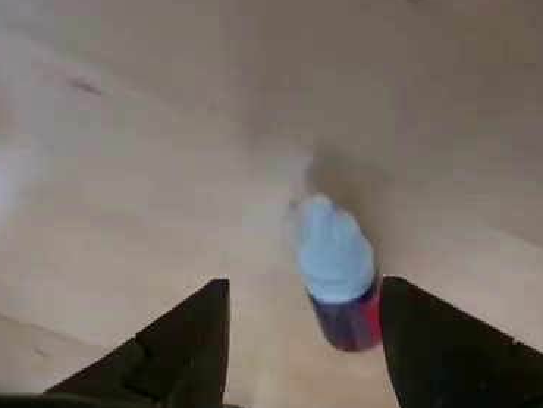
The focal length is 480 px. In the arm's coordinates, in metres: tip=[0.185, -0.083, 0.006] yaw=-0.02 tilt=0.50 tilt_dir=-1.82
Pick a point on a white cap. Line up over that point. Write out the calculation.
White cap: at (335, 248)
Spot straight below the gripper: (293, 252)
Offset right in the image: about 0.010 m
Offset up in the image: about 0.004 m
Image right, in the arm's axes = (cos(yaw), sin(yaw)) = (cos(-0.02), sin(-0.02)) = (1.000, -0.020)
Image up, in the arm's axes = (-sin(yaw), cos(yaw)) = (0.020, 1.000)
Move = offset right * image right + offset up * image up = 0.010 * (1.000, -0.020) + 0.004 * (0.020, 1.000) = (0.010, 0.004) m
Target = tip + move = (0.185, -0.083) + (0.010, 0.004) = (0.195, -0.079) m
Distance to move = sqrt(0.010^2 + 0.004^2) = 0.011 m
Lined up already (within 0.02 m)? 0.011 < 0.02, so yes
